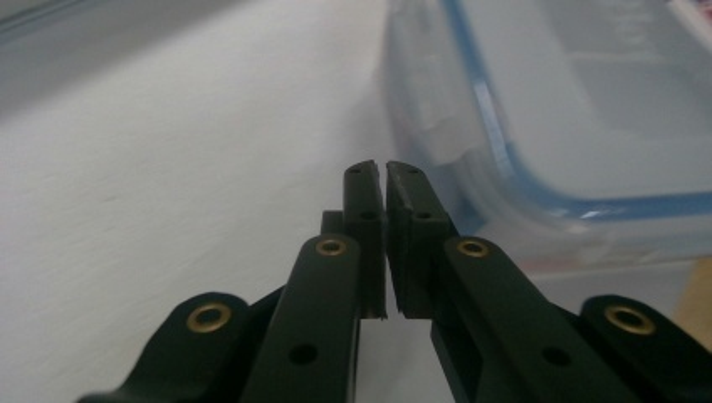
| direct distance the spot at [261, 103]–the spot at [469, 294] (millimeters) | 122 |
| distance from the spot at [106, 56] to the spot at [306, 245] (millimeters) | 138 |
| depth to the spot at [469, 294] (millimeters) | 63 |
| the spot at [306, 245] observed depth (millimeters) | 77 |
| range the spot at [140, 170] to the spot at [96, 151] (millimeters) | 18 |
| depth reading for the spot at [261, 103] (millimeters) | 153 |
